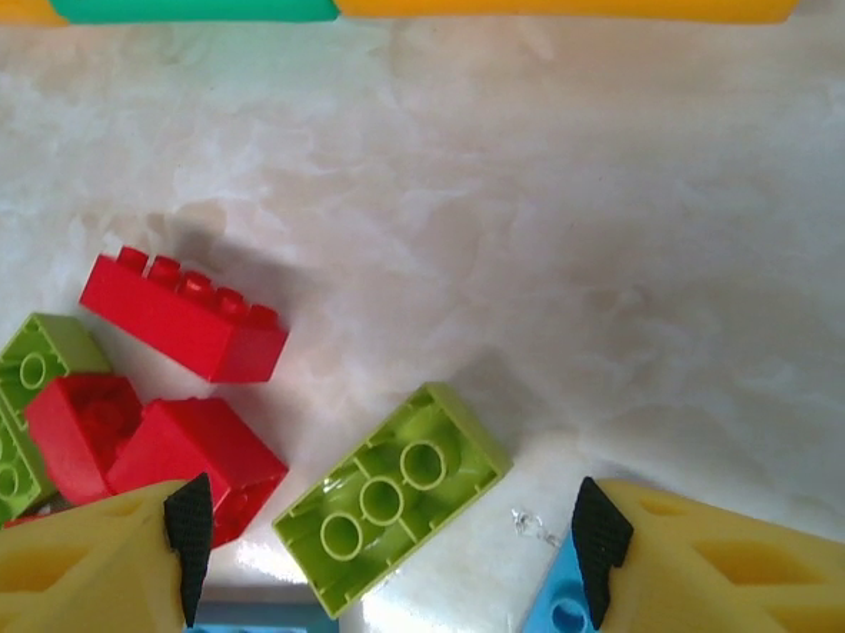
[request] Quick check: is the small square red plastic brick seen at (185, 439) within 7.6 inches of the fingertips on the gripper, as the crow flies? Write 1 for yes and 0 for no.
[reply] 1
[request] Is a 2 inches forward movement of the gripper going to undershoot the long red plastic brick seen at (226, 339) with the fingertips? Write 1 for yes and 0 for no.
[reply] 1
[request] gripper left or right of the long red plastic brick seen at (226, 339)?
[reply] right
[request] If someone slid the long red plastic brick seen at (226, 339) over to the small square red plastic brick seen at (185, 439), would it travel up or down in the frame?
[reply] down
